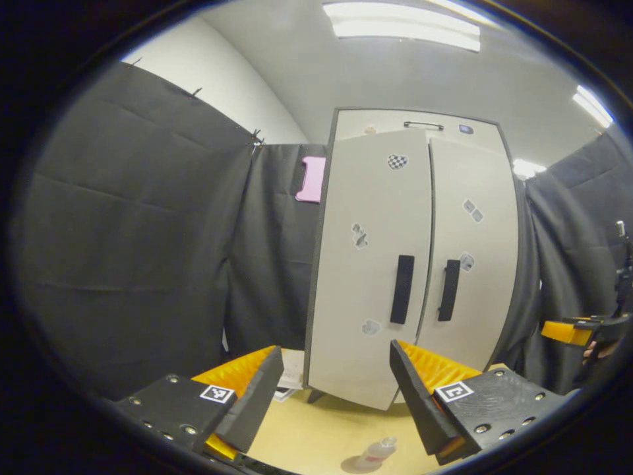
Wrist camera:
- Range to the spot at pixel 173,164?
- 67.7 cm.
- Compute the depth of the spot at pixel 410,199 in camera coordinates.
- 38.0 cm.
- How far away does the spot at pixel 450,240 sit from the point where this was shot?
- 34.6 cm.
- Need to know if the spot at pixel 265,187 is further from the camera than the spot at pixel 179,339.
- Yes.
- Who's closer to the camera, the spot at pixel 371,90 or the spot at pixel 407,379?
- The spot at pixel 407,379.
